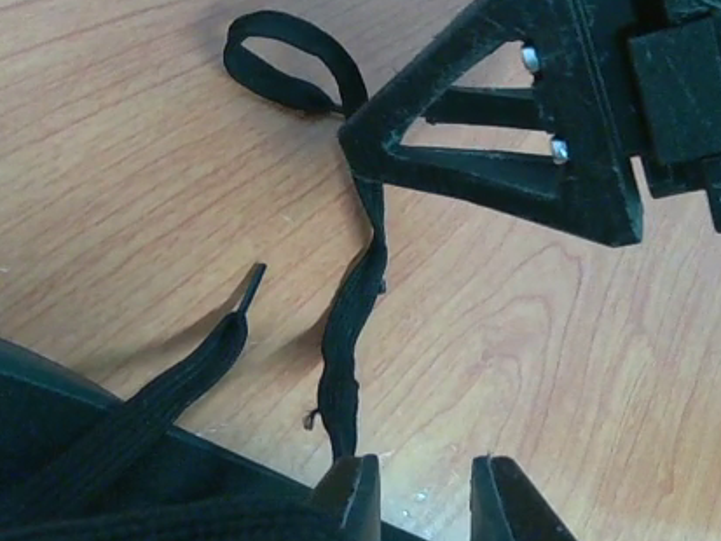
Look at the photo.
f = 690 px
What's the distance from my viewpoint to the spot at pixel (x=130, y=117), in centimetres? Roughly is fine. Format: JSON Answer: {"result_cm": 20}
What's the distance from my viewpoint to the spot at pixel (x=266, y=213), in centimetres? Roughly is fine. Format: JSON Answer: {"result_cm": 21}
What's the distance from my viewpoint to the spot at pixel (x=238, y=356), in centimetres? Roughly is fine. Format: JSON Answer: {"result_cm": 19}
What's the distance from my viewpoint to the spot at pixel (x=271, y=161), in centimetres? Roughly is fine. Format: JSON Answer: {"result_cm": 21}
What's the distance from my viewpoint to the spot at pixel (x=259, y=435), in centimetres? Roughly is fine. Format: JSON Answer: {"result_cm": 19}
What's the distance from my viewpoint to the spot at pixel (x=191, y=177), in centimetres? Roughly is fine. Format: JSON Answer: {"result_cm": 20}
